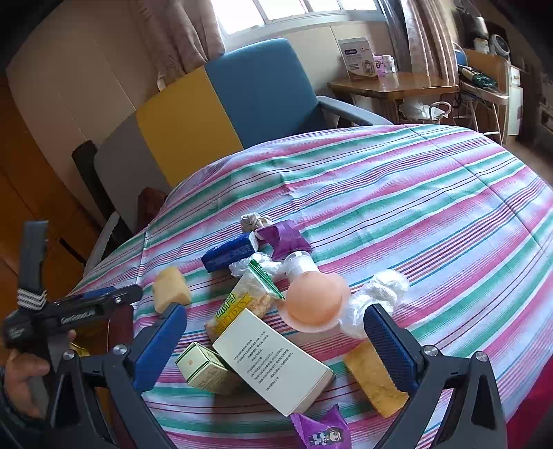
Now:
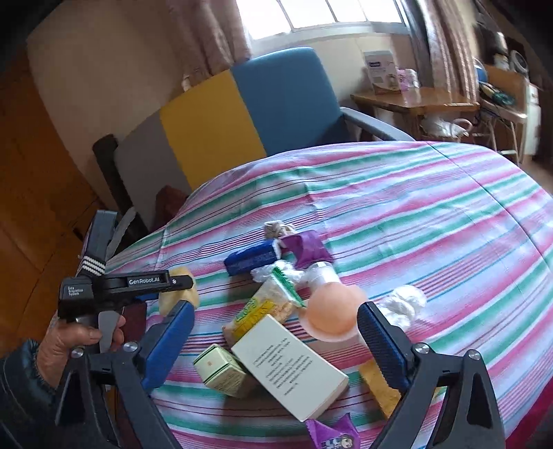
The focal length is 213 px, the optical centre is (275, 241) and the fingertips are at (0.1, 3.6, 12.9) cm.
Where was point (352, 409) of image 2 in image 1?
[340, 400]
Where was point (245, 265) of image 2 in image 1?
[222, 261]
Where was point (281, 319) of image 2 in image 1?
[260, 313]
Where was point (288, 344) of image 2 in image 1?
[266, 338]
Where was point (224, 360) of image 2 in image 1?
[204, 358]
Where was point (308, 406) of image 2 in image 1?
[292, 401]
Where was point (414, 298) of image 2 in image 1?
[396, 283]
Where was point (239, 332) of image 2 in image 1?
[220, 329]
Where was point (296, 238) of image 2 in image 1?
[272, 229]
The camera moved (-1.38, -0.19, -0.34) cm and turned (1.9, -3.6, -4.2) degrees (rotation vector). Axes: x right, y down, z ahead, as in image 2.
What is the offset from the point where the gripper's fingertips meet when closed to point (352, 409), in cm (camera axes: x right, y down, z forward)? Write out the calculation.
Match in image 1: (340, 400)
Lens distortion: too large to triangulate
Depth by eye ≈ 13.9 cm
Right of the camera ≈ 7.1 cm
Down from the camera ≈ 15.4 cm
From the fingertips = (right, down, depth) - fingertips = (7.1, 15.4, 13.9) - (0.1, 3.6, 12.9) = (7.0, 11.8, 1.0) cm
Would the fingertips close on that exact spot? no
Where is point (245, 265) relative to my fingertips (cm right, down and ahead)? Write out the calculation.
Match in image 1: (222, 261)
Lens distortion: small
With the camera's turn undone = (222, 261) rotated by (-1.9, 3.6, 4.2) degrees = (234, 264)
Shift in x = 234 - 245 = -11 px
Pixels from centre = 234 - 275 = -41 px
Depth = (focal length * move right - pixels from centre * move ahead) / shift = (213 * (-1.38) - (-41) * (-0.34)) / (-11) = (-293.94 - 13.94) / (-11) = -307.88 / (-11) = 28.0 cm
Right of the camera ≈ -3.9 cm
Down from the camera ≈ 3.3 cm
From the fingertips = (right, down, depth) - fingertips = (-3.9, 3.3, 28.0) - (0.1, 3.6, 12.9) = (-4.0, -0.3, 15.1) cm
Would the fingertips close on that exact spot? no
